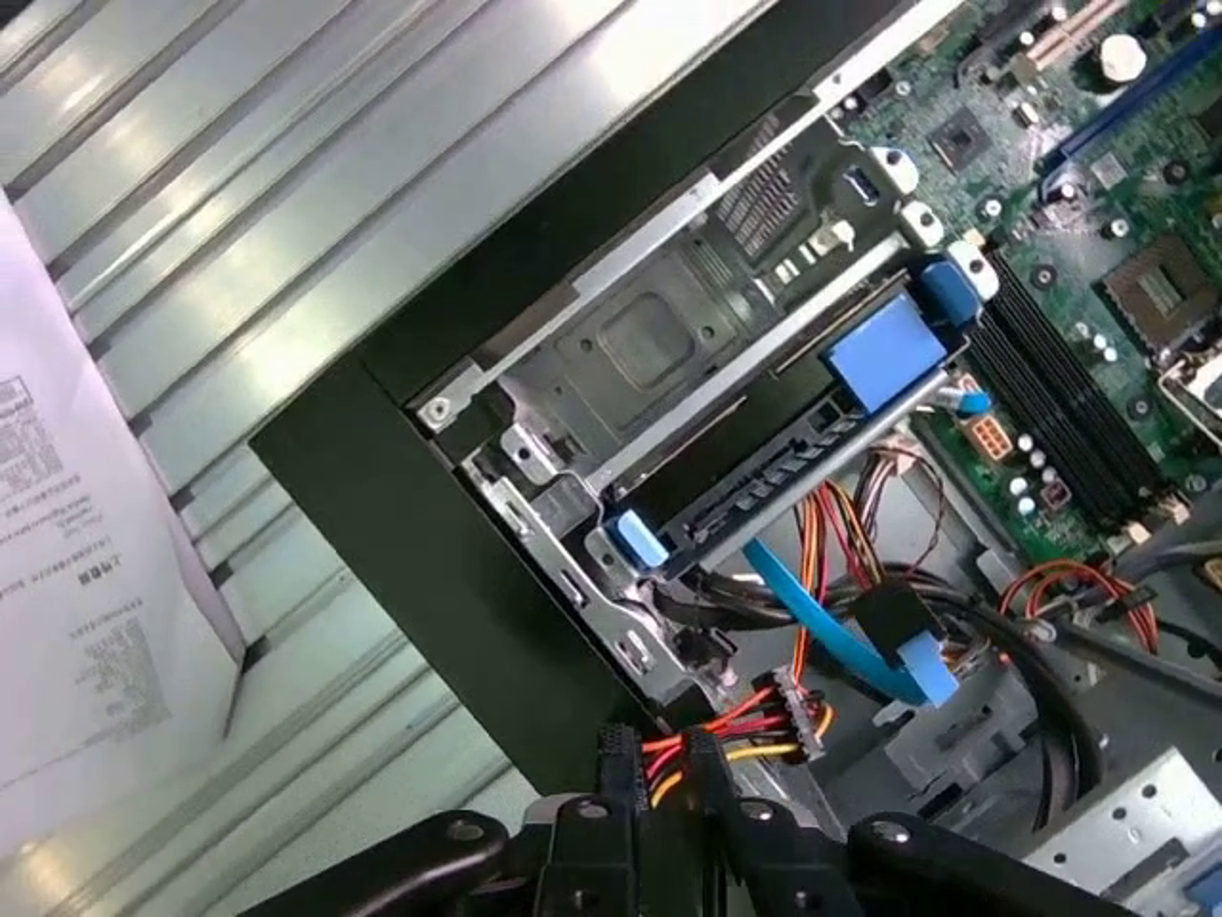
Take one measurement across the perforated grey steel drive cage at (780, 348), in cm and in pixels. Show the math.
Actual size: about 13.7 cm
Endpoints: (533, 557), (938, 216)
Size in the image = sqrt((938 - 533)^2 + (557 - 216)^2) = 529 px
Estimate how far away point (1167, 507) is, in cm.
32.5
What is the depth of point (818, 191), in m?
0.228
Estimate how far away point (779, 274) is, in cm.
31.4
